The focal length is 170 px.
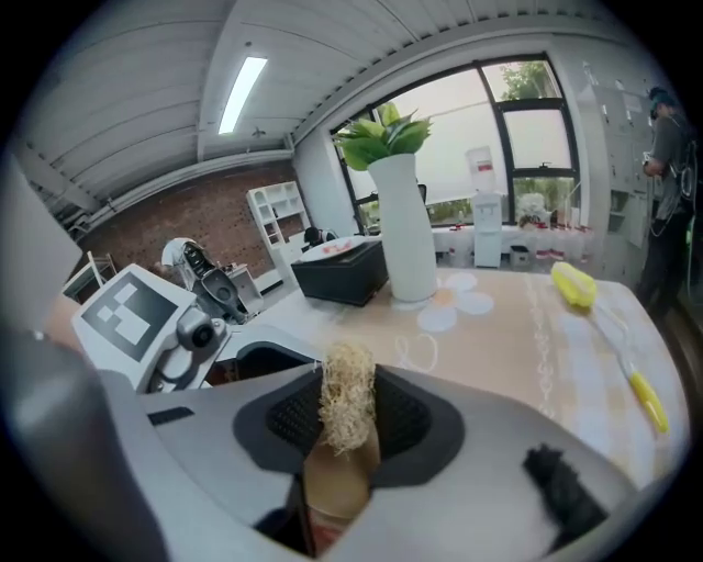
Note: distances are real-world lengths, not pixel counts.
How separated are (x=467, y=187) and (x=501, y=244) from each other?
3.011ft

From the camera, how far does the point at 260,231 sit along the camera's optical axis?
2.829 m

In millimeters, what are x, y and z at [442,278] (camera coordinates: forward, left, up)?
(324, -183, 10)

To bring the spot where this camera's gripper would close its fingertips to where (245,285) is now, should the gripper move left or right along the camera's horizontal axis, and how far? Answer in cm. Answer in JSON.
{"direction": "left", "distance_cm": 178.5}

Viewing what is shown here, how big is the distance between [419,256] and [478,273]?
0.545 ft

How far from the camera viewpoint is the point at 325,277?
0.339 meters

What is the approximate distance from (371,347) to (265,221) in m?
3.250

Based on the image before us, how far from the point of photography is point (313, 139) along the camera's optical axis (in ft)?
8.359

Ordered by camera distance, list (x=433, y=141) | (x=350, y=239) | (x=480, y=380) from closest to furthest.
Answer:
(x=480, y=380) < (x=350, y=239) < (x=433, y=141)

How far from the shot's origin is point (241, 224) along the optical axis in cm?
263.1

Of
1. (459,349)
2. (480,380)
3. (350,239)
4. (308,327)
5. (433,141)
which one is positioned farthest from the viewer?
(433,141)

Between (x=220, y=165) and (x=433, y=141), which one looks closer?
(x=433, y=141)

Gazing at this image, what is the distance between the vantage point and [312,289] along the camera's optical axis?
1.306 ft

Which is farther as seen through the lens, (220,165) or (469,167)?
(220,165)

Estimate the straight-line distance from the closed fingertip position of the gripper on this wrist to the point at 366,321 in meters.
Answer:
0.177

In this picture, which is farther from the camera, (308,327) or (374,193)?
(374,193)

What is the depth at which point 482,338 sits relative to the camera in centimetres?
17.6

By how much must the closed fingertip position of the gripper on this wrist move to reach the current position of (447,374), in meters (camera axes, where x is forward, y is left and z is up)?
(0.049, -0.109, -0.048)

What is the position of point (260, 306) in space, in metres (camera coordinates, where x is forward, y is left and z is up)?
(2.585, 1.602, -0.403)

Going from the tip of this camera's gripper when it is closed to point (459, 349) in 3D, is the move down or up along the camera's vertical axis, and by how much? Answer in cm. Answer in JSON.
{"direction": "down", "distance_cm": 2.9}

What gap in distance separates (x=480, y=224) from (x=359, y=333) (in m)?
1.999

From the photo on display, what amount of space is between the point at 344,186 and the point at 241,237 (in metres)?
2.184

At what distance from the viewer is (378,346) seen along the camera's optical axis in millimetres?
224

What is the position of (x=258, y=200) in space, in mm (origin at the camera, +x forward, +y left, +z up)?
(2588, 1755, 1514)

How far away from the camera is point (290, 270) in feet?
9.525

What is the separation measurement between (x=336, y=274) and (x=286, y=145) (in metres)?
3.990

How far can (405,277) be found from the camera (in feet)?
0.881
